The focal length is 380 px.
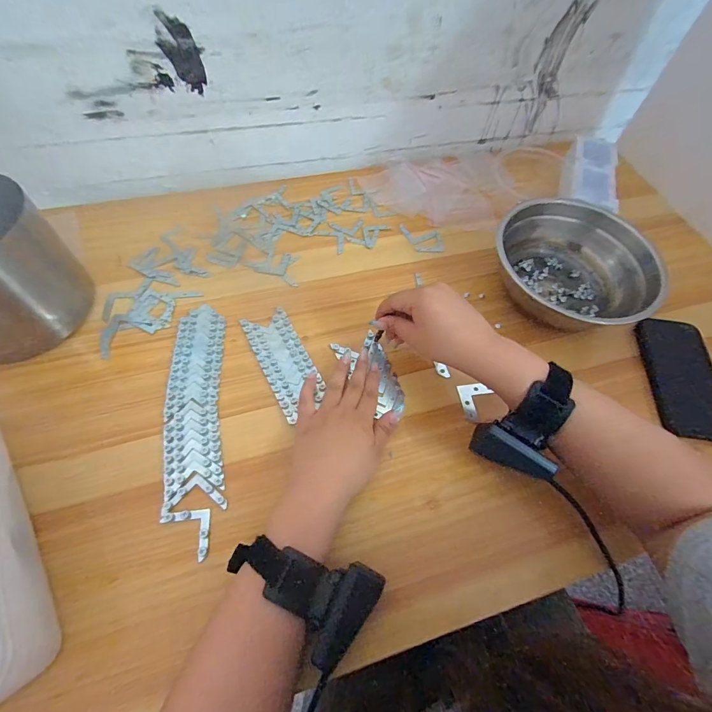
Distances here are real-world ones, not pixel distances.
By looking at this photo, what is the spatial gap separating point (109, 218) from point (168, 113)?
155 millimetres

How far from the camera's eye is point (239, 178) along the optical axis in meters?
0.579

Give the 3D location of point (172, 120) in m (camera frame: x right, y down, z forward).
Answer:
(-0.235, -0.302, 0.484)

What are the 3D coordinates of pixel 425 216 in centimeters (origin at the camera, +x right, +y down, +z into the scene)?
(9.9, -20.0, 54.4)

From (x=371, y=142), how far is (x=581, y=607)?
61.5 cm

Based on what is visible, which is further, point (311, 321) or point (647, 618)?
point (311, 321)

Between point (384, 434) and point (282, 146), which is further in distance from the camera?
point (282, 146)

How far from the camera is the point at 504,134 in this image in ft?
2.105

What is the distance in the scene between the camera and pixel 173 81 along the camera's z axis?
0.451 m

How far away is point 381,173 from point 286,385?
37.7cm

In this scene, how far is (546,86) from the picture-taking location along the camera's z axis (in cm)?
58.7

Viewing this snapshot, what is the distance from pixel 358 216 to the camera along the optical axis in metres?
0.544

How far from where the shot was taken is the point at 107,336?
0.423 meters

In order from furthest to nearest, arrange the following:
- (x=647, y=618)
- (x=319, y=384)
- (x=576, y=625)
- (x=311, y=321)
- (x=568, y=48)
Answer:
1. (x=568, y=48)
2. (x=311, y=321)
3. (x=319, y=384)
4. (x=576, y=625)
5. (x=647, y=618)

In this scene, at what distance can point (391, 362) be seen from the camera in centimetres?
43.0

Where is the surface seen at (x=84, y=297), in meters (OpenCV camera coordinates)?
(-0.309, -0.066, 0.430)

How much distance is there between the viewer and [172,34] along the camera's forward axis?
1.366ft

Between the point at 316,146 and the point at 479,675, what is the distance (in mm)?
641

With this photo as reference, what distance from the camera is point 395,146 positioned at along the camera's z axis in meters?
0.598

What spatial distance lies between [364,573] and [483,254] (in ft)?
1.262

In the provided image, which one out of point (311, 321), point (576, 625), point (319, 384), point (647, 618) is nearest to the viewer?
point (647, 618)

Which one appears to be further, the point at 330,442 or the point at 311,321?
the point at 311,321

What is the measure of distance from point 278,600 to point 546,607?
215mm
